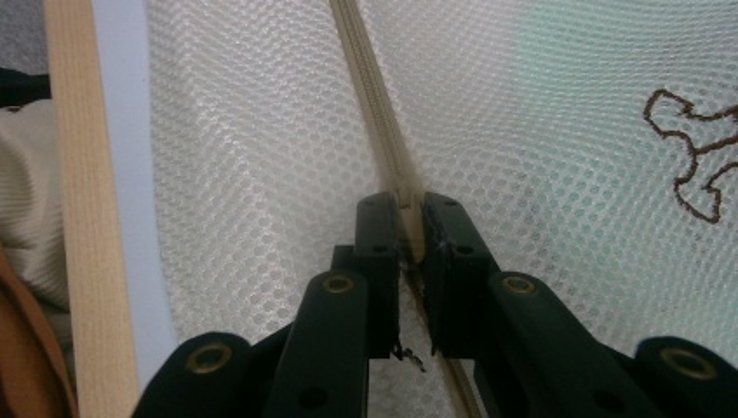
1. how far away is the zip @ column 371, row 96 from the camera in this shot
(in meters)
Its depth is about 0.136 m.
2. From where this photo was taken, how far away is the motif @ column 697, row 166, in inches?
4.8 in, roughly.
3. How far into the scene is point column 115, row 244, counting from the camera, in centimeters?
It's about 13.9 cm away.
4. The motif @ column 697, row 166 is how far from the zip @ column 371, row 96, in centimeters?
They're about 11.0 cm apart.
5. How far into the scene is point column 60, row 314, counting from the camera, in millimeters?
About 179 mm from the camera.
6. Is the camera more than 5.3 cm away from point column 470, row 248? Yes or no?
yes
